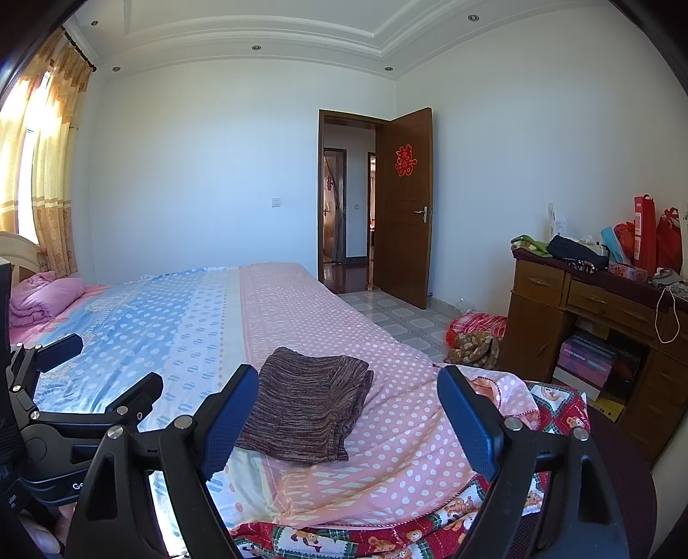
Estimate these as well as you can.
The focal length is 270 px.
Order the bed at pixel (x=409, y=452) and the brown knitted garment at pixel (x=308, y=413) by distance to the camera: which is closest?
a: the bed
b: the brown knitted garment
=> a
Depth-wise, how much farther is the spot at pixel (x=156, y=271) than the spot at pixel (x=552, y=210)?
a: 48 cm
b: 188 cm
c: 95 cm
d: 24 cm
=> c
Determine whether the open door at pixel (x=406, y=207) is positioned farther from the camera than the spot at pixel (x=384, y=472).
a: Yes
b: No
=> a
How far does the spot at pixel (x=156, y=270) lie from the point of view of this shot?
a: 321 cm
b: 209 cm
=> b
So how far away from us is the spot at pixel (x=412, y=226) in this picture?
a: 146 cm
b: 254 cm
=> b
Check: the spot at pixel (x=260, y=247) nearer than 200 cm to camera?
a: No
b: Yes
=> a
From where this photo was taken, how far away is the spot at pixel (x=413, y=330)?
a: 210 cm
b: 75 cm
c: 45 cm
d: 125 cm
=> a
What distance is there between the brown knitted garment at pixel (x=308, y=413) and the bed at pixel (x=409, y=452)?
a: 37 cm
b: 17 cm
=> b
